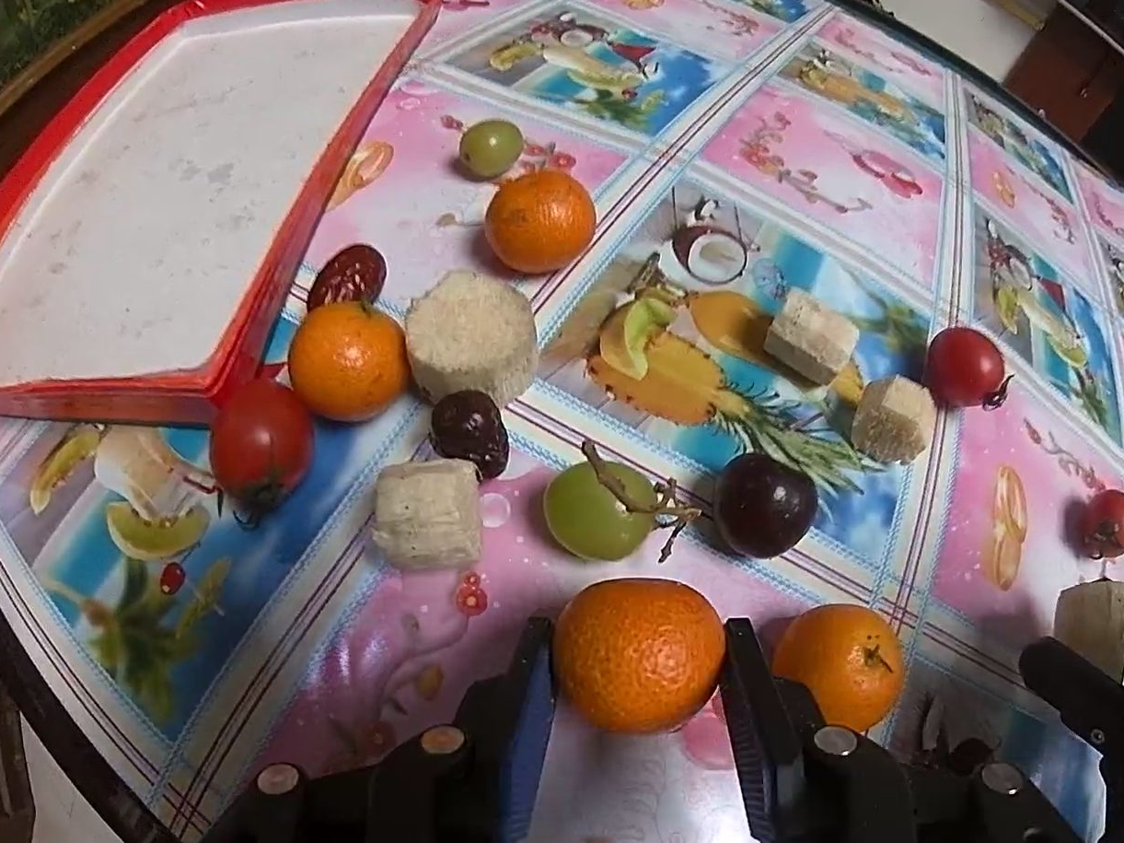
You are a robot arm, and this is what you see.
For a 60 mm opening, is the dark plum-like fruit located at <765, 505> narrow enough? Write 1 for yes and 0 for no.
1
